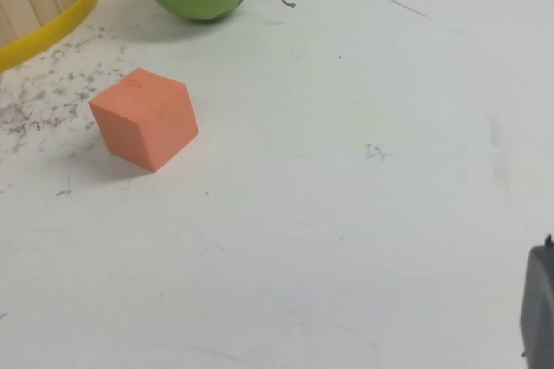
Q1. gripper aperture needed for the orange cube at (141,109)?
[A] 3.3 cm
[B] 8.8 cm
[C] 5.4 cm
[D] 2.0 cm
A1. C

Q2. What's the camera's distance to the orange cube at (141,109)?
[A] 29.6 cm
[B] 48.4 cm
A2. A

